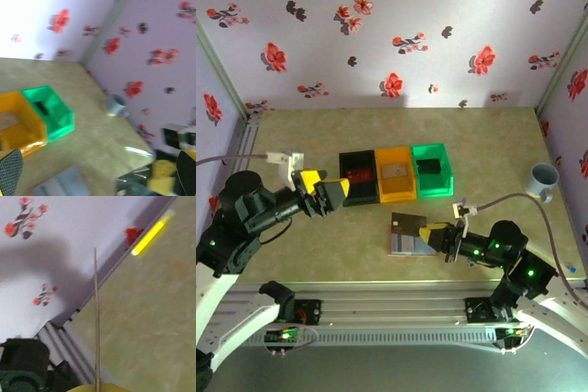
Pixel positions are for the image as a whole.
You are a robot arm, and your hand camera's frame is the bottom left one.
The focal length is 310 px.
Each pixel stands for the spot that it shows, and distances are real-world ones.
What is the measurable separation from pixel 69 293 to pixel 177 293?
37.0 cm

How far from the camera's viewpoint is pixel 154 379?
0.437 metres

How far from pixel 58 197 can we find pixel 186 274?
38.6 cm

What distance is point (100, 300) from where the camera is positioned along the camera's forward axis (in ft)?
2.266

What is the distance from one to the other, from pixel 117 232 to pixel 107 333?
33.7 cm

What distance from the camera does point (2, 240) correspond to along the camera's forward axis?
72.6cm

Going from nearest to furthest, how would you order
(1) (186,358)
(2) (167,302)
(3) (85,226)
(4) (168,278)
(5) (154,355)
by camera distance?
(1) (186,358) < (5) (154,355) < (2) (167,302) < (4) (168,278) < (3) (85,226)

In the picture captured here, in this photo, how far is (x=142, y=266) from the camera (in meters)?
0.654

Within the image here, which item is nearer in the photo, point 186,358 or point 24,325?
point 186,358

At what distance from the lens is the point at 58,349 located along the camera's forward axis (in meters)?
0.684

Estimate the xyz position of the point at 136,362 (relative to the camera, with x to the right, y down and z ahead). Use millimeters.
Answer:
(60, 106, 487)

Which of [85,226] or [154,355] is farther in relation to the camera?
[85,226]

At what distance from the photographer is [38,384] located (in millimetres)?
452

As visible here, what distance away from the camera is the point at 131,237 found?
0.842 m

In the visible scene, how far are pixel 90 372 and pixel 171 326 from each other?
17.9cm

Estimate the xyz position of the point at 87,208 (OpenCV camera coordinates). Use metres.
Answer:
(-0.027, -0.218, 0.778)

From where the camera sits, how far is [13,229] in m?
0.729
